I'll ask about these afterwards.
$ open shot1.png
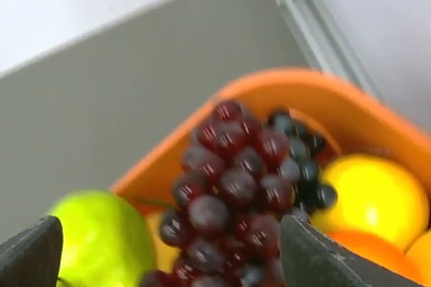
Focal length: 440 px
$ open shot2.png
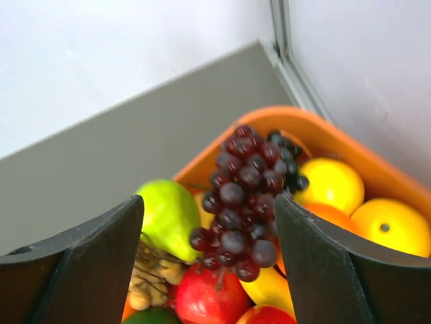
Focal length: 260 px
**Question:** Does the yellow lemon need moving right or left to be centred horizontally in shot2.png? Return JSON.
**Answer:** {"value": "left"}

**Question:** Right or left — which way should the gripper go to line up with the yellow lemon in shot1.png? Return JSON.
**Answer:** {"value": "right"}

